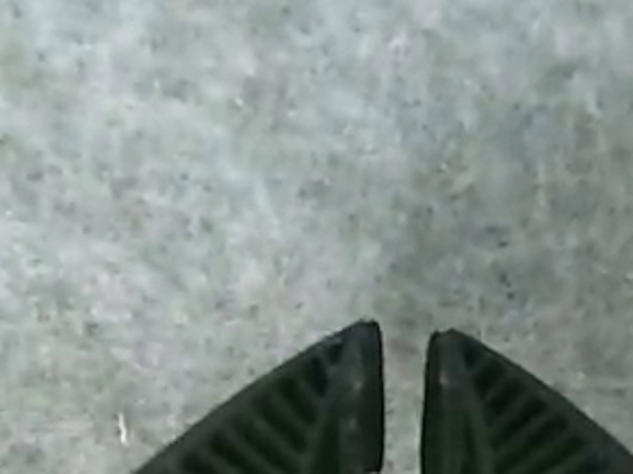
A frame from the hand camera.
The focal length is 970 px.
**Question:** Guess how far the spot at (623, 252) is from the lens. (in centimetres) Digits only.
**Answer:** 12.7

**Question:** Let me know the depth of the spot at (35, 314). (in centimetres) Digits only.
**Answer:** 13.7

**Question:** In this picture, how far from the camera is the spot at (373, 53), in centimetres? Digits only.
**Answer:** 12.3

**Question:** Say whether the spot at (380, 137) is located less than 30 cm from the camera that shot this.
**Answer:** Yes.

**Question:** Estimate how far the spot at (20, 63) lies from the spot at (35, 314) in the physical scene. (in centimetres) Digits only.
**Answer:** 3.3

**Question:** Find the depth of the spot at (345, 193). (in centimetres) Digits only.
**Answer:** 12.8

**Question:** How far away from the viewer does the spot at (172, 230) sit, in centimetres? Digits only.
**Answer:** 13.2

